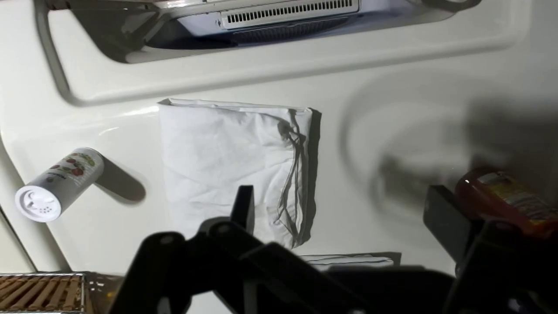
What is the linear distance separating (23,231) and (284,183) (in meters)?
0.349

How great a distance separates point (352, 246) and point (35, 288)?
1.362 ft

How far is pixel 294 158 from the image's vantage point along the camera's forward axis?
0.379 meters

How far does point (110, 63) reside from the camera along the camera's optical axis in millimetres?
346

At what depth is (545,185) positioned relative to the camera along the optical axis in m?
0.407

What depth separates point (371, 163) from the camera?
0.390 meters

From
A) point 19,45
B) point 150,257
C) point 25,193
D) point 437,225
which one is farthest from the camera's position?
point 19,45

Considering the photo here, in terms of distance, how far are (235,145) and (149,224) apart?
16.4 centimetres

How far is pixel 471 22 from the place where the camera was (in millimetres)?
330

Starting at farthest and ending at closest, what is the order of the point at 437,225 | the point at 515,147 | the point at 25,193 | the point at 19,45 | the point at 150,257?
the point at 515,147 → the point at 19,45 → the point at 25,193 → the point at 437,225 → the point at 150,257

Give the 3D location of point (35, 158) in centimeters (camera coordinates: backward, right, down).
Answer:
(-38.0, -29.1, 0.0)

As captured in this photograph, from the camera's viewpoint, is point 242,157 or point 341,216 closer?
point 242,157

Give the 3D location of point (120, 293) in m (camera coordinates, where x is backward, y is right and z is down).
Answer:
(-0.086, -0.043, 0.036)

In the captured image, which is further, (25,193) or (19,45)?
(19,45)

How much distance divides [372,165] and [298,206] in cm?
10.5

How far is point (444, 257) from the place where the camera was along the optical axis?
454mm

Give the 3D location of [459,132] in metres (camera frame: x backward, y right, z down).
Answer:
(-0.375, 0.210, -0.032)

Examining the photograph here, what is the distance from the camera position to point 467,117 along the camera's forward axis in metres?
0.368

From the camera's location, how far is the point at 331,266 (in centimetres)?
44.8

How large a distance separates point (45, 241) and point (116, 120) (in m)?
0.212

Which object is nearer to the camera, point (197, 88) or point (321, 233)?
point (197, 88)

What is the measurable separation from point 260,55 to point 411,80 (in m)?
0.168

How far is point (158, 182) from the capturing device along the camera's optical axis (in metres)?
0.397
